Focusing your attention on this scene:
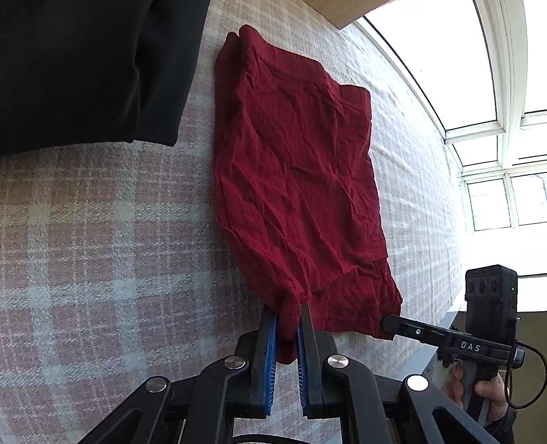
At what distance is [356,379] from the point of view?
0.206ft

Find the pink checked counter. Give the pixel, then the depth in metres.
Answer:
(82, 253), 0.108 metres

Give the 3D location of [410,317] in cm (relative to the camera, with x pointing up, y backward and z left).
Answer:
(-16.6, -38.8, -24.2)

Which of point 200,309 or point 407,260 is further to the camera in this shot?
point 407,260

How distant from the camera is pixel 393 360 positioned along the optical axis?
1.076 ft

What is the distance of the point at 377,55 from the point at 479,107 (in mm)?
653

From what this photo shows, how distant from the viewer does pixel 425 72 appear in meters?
0.64

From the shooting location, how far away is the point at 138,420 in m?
0.05

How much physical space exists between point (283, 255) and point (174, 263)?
6.8 cm

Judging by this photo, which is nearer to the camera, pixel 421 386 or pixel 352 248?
pixel 421 386

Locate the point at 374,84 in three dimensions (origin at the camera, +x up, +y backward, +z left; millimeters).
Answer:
(277, -430, -194)

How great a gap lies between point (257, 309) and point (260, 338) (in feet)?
0.30

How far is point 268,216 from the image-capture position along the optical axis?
162 millimetres

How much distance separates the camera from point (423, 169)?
583 millimetres

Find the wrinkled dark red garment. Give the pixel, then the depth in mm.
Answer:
(295,178), 188 mm

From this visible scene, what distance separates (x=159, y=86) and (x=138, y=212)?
75 millimetres

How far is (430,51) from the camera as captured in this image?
536mm

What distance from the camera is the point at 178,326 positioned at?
0.14 m

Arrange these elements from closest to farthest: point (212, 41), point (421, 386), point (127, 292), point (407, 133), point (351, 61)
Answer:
point (421, 386) < point (127, 292) < point (212, 41) < point (351, 61) < point (407, 133)
